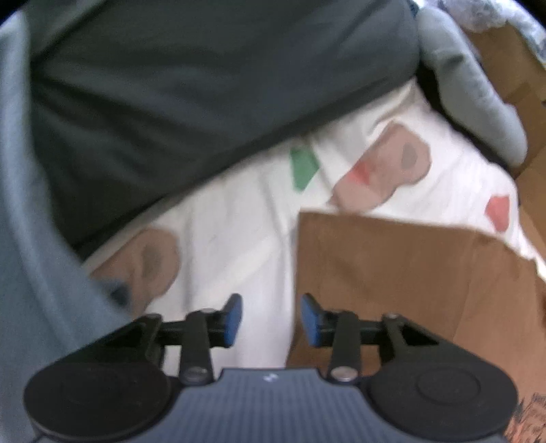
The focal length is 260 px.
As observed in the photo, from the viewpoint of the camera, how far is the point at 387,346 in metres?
0.076

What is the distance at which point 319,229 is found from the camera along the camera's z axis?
0.226 metres

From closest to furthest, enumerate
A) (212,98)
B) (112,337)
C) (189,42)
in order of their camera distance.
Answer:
(112,337) → (189,42) → (212,98)

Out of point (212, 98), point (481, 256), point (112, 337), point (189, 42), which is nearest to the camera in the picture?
point (112, 337)

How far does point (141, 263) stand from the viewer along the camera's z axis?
0.215m

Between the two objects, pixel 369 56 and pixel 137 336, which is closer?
pixel 137 336

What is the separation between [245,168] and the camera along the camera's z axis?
266 mm

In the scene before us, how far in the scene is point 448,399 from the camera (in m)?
0.040

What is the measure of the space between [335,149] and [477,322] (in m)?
0.260

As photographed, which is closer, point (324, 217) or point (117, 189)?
point (117, 189)

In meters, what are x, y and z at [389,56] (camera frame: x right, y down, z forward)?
(0.131, -0.202, 0.202)

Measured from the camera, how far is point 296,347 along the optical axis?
18.1 centimetres

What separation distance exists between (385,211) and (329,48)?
17.7 centimetres

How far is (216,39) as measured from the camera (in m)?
0.145

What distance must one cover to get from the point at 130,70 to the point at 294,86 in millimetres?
144

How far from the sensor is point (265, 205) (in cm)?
24.6

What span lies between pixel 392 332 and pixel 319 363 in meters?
0.108

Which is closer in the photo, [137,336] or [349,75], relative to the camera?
[137,336]

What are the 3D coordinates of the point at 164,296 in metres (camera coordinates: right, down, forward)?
(-0.092, 0.050, 0.204)

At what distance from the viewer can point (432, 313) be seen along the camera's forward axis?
201 mm

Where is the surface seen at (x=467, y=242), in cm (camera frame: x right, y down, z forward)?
(21.9, 0.3, 22.1)

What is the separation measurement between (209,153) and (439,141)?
27.3 cm

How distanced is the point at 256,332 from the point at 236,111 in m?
0.187
